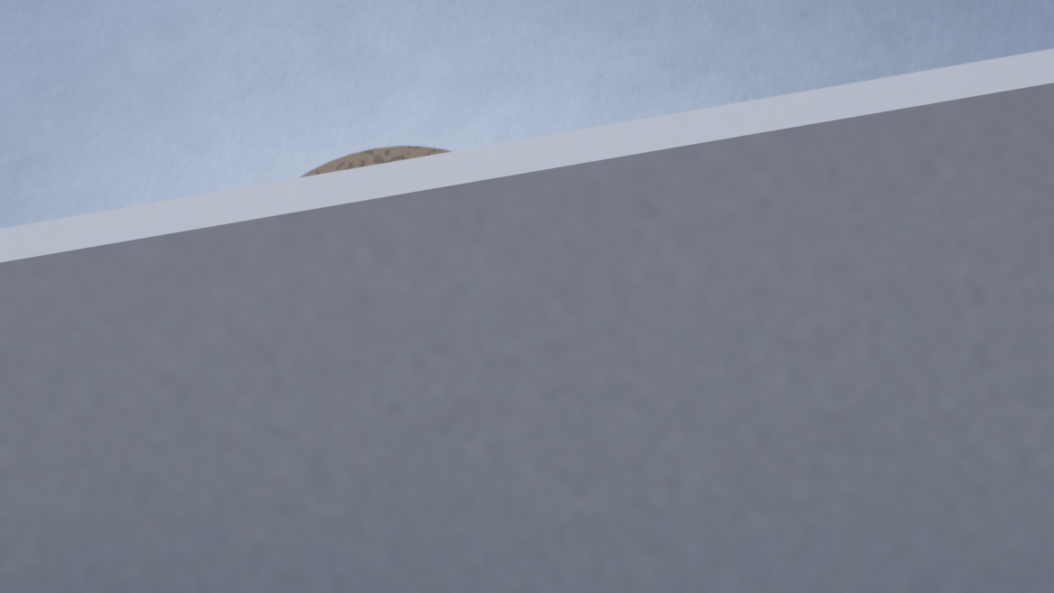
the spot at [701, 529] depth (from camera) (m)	0.449
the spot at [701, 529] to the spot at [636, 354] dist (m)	0.058
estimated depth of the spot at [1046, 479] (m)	0.449
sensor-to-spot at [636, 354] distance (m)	0.409
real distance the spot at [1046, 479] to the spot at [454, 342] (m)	0.136
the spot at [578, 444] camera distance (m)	0.426
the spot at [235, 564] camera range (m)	0.442
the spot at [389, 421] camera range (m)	0.415
